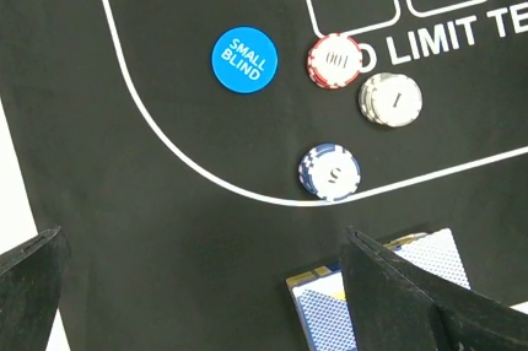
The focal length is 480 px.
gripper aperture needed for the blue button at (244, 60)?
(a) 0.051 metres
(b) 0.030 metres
a
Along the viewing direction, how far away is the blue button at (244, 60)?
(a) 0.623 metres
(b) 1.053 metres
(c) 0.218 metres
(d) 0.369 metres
d
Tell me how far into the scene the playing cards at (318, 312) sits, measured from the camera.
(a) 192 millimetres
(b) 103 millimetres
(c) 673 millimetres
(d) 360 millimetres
d
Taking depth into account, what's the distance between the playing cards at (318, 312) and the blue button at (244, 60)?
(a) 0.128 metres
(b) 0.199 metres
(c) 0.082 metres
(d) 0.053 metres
b
